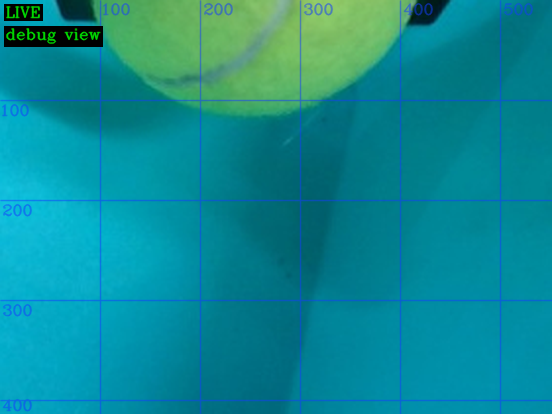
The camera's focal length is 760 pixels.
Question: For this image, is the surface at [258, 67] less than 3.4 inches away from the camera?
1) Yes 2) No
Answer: 2

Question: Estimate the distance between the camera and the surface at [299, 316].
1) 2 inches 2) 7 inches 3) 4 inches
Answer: 2

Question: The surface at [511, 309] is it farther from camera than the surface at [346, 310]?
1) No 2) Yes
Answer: 1

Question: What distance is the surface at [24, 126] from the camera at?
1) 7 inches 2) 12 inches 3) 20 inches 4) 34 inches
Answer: 1

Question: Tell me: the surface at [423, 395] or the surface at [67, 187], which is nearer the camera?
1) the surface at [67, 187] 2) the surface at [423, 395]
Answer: 2

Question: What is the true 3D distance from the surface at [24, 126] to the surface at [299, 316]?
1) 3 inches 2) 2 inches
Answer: 1

